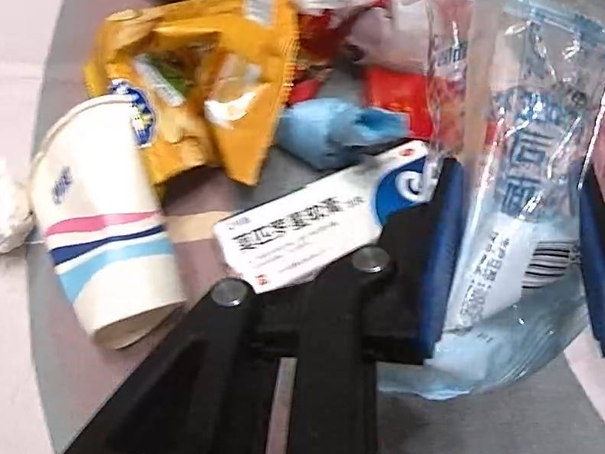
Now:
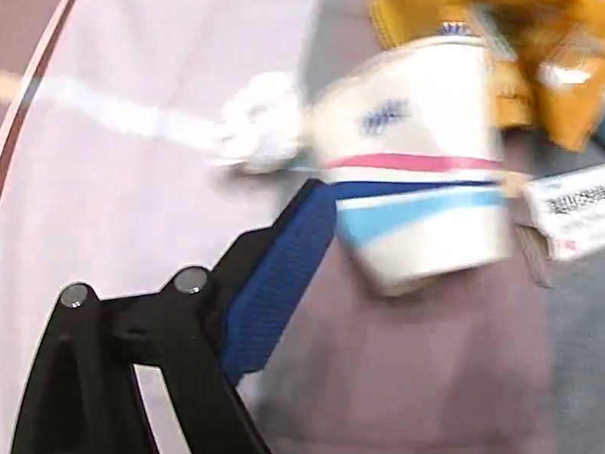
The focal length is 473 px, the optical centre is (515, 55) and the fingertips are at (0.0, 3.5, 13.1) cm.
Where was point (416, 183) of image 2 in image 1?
[88, 243]
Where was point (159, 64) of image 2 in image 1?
out of view
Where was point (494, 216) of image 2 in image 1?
[157, 265]
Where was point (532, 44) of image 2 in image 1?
[199, 83]
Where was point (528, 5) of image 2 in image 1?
[183, 46]
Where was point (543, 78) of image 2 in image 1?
[208, 116]
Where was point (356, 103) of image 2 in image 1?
[46, 175]
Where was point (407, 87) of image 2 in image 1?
[69, 154]
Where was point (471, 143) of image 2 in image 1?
[123, 198]
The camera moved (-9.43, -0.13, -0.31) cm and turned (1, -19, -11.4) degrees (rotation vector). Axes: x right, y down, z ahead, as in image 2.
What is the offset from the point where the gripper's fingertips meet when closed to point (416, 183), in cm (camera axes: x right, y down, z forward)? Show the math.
In image 1: (88, 243)
Lens distortion: too large to triangulate
Depth by eye ~ 16.5 cm
Right of the camera ~ -3.6 cm
Down from the camera ~ 4.6 cm
Offset = (right, down, depth) - fingertips = (-3.6, 4.6, 16.5) - (0.0, 3.5, 13.1) = (-3.6, 1.1, 3.4) cm
Would the fingertips close on that exact spot? no
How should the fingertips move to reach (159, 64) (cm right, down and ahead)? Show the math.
In image 1: out of view, so can't triangulate
Depth by eye ~ 19.0 cm
Right of the camera ~ -18.0 cm
Down from the camera ~ 0.5 cm
Offset = (right, down, depth) - fingertips = (-18.0, 0.5, 19.0) - (0.0, 3.5, 13.1) = (-18.0, -3.0, 5.9) cm
Would the fingertips close on that exact spot? no
